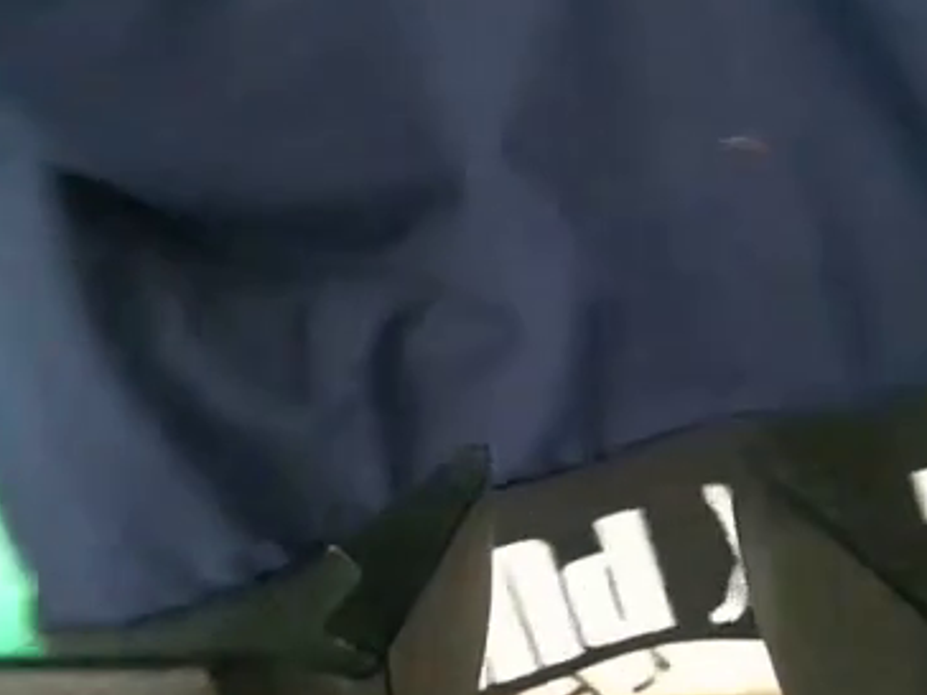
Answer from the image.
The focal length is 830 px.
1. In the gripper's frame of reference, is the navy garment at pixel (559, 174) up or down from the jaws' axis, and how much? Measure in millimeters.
35 mm up
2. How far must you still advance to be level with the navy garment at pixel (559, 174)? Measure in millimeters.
44 mm
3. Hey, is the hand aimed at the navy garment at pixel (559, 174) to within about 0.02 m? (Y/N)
N
